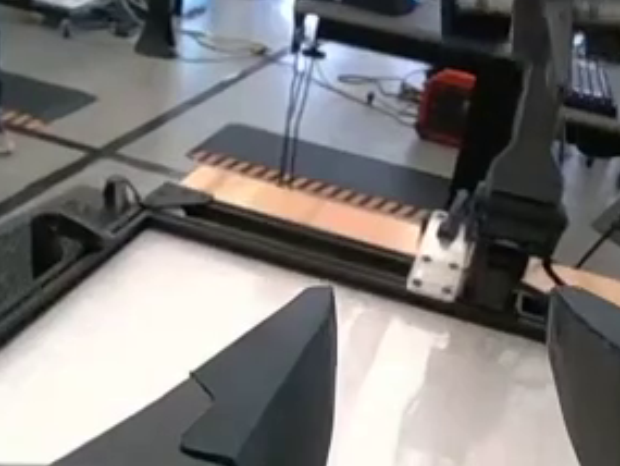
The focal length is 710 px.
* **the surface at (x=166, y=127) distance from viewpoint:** 3261 millimetres
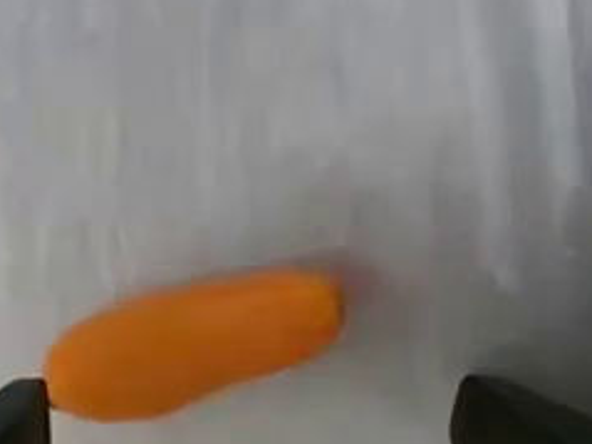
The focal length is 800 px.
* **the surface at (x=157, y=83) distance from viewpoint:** 120 millimetres
